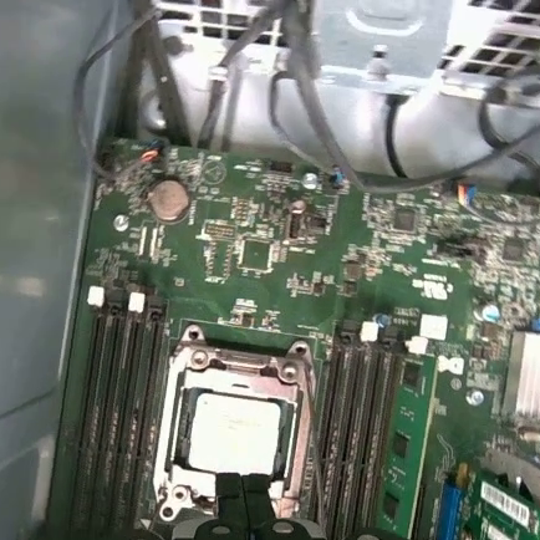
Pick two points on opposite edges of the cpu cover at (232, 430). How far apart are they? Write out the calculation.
Actual size: about 8.1 cm
Endpoints: (161, 420), (315, 442)
Apparent size = sqrt((315 - 161)^2 + (442 - 420)^2) = 156 px
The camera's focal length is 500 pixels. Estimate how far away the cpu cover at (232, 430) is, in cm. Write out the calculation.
Depth = focal length * actual size / apparent size = 500 * 8.1 / 156 = 26.0 cm
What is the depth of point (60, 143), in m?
0.210
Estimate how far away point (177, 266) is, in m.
0.259
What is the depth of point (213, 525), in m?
0.115
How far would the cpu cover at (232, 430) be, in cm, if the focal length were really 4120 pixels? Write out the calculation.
Depth = focal length * actual size / apparent size = 4120 * 8.1 / 156 = 213.9 cm
